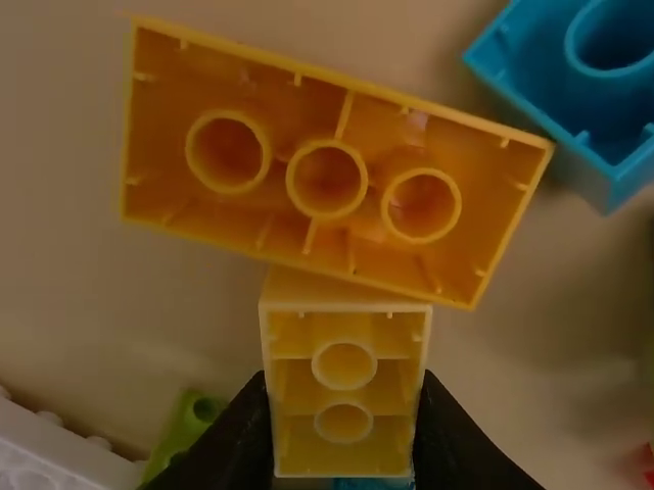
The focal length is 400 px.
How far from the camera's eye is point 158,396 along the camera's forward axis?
0.116m

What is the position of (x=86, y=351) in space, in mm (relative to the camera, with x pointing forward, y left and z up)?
(109, 69, -28)

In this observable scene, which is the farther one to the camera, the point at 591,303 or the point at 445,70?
the point at 591,303

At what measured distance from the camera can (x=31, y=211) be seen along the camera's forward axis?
0.091 meters

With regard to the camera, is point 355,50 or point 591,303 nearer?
point 355,50

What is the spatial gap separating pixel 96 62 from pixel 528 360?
124 millimetres

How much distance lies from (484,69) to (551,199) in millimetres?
37

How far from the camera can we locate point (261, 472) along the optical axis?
0.265ft

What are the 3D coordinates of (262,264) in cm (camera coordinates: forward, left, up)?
(9.6, 1.8, -0.4)

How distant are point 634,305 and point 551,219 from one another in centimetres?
3.5

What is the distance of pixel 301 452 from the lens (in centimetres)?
9.0

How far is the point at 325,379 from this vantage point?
0.260 feet

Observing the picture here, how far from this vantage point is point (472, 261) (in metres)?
0.070

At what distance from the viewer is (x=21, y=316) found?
10.4 cm

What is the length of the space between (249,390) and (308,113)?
0.054 meters

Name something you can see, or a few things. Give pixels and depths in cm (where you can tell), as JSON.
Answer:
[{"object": "longer orange block", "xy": [271, 107], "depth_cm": 6.7}, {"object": "blue block", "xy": [588, 134]}, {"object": "small yellow block", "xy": [344, 392], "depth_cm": 8.4}]

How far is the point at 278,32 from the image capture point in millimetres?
74
